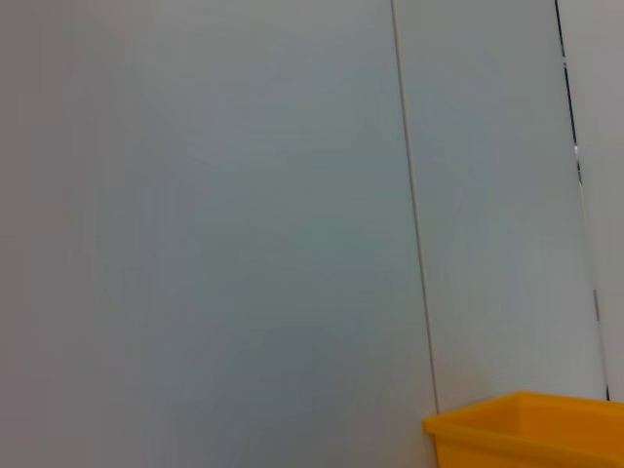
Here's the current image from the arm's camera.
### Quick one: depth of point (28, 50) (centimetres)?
approximately 34.1 cm

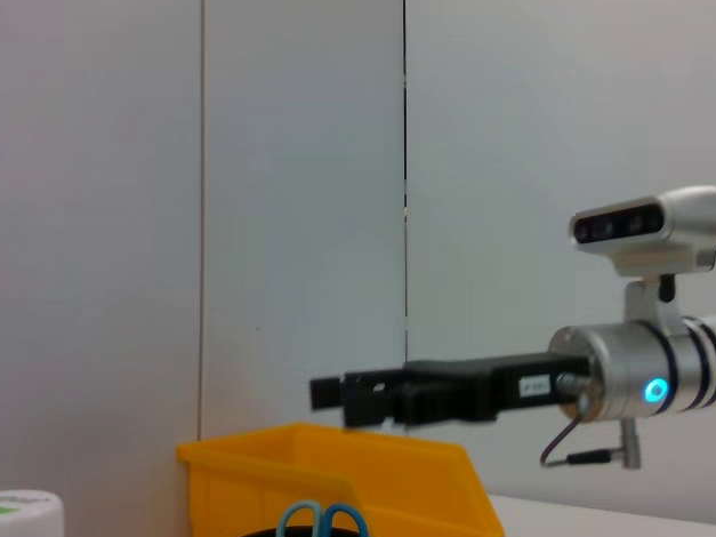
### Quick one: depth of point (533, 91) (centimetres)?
approximately 87.9 cm

